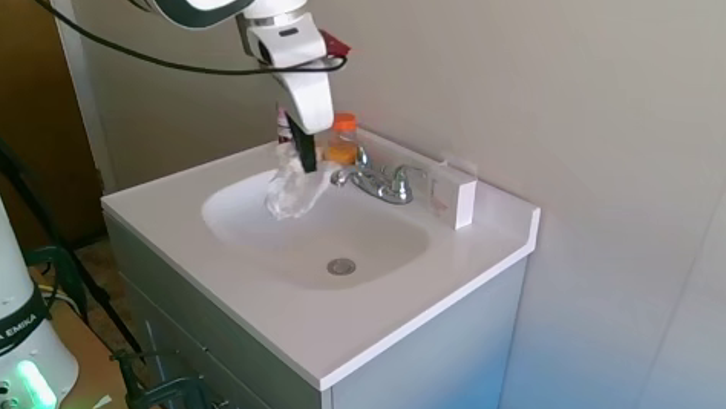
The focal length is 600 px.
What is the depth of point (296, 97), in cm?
67.8
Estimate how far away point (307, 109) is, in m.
0.689
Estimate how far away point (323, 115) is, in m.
0.701
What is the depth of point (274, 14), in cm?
67.8
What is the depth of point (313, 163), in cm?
83.0
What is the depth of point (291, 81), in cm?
67.1
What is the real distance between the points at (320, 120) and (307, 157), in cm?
12.4
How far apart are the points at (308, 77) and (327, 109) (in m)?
0.042
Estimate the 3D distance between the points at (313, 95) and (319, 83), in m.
0.015
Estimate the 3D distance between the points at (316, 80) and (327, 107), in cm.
3.3
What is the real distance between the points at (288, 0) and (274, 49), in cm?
6.3
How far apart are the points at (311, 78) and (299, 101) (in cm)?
2.9
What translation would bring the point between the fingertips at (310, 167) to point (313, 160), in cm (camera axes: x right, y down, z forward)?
0.6, -0.8, -1.4
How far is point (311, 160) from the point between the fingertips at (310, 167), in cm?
1.8
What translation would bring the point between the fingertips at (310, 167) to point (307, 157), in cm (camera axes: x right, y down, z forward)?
-0.1, -1.1, -2.3
